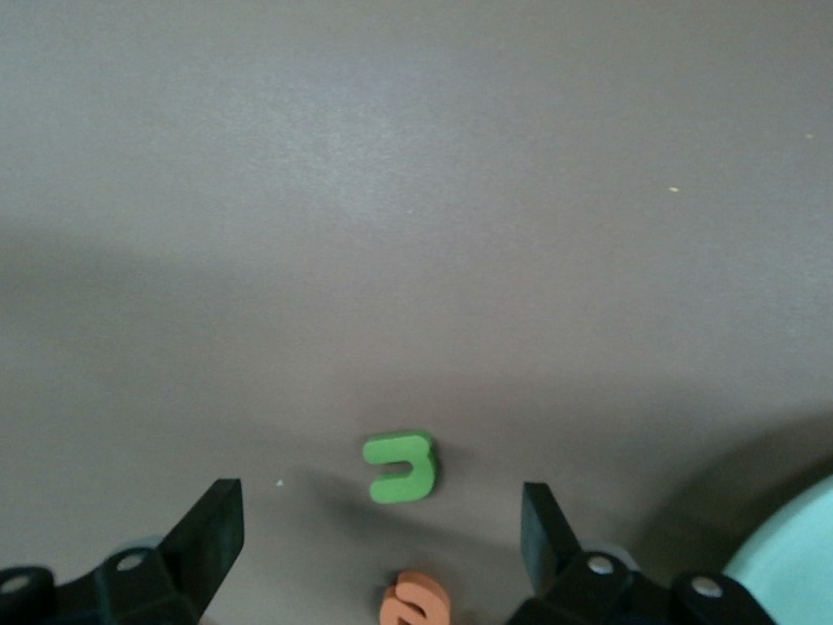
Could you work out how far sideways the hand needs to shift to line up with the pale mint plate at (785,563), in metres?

It comes to 0.127 metres right.

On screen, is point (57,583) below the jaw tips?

Yes.

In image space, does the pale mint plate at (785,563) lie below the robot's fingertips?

Yes.

